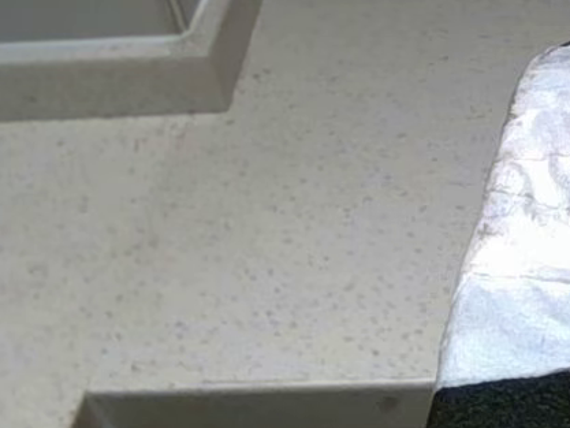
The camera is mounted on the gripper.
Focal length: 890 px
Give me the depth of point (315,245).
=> 44.6 cm
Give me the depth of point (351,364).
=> 39.5 cm
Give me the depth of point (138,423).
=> 43.1 cm
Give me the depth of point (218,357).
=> 41.5 cm
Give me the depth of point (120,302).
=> 44.9 cm
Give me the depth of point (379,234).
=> 44.1 cm
